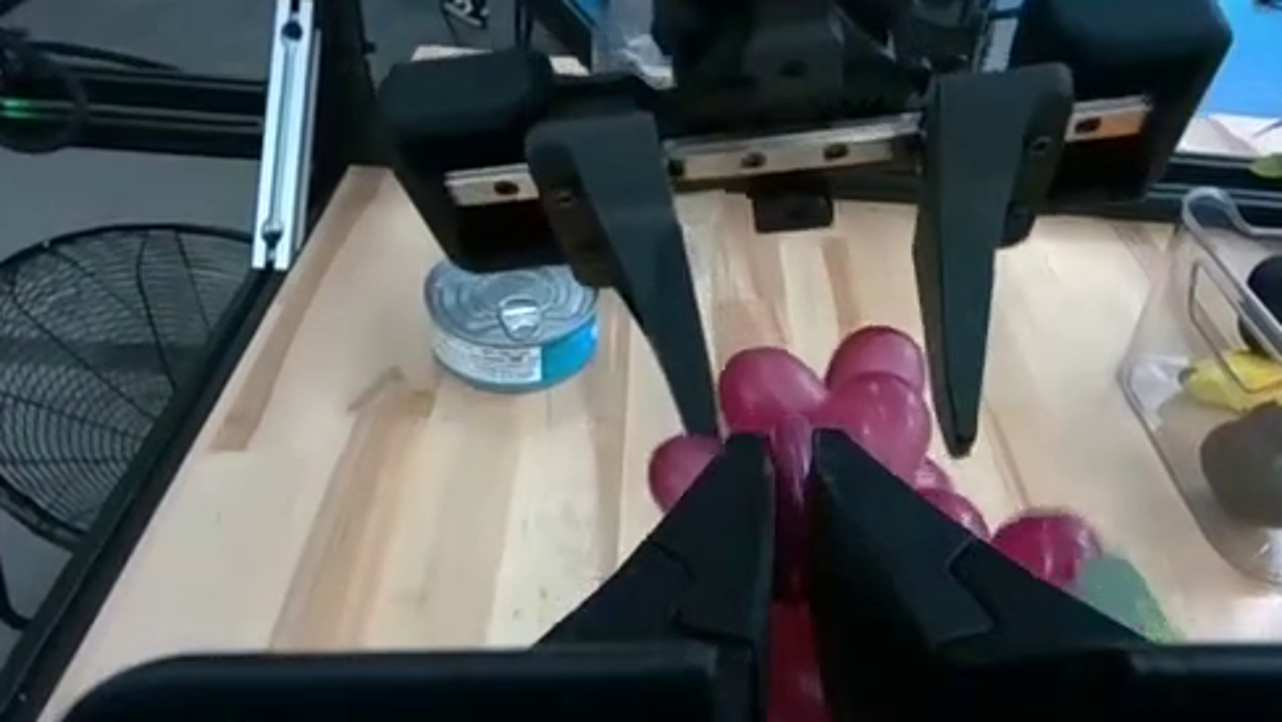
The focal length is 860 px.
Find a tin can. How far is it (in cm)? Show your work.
Location: (510, 316)
Edge pixels: (434, 325), (595, 325)
Apparent size = 595 − 434 = 161 px
True size ≈ 7.4 cm
Distance = focal length × true size / apparent size = 860 × 7.4 / 161 = 39.5 cm
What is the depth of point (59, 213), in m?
1.802
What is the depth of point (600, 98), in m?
0.194
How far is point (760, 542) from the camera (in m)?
0.075
